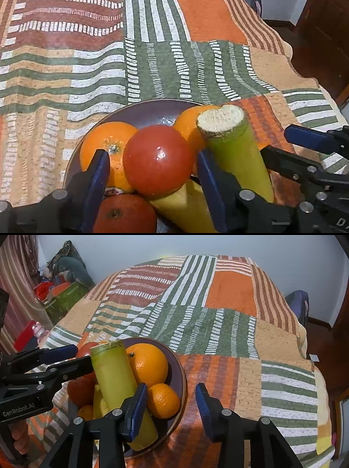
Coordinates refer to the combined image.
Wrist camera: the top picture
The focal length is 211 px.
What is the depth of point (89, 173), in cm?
9.4
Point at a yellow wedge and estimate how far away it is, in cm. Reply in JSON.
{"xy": [188, 213], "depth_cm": 13.6}
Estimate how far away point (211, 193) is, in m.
0.085
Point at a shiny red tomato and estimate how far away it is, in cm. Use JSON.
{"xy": [158, 160], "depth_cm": 12.3}
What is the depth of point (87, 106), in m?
0.233
